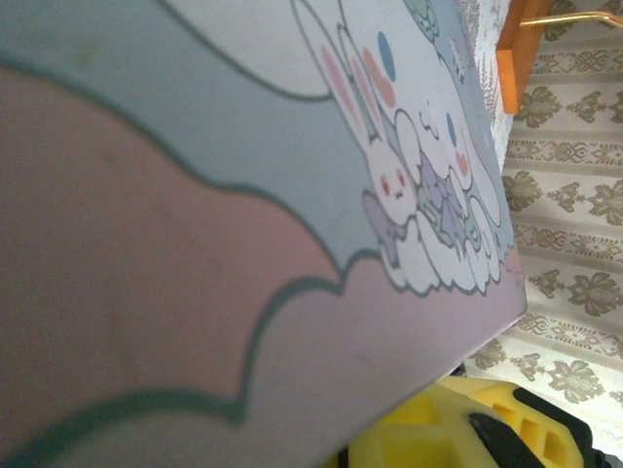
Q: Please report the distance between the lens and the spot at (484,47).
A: approximately 415 mm
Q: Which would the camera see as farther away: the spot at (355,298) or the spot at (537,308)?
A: the spot at (537,308)
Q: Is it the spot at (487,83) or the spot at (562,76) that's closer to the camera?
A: the spot at (487,83)
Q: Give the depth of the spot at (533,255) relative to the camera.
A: approximately 620 mm
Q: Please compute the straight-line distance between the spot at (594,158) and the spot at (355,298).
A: approximately 681 mm
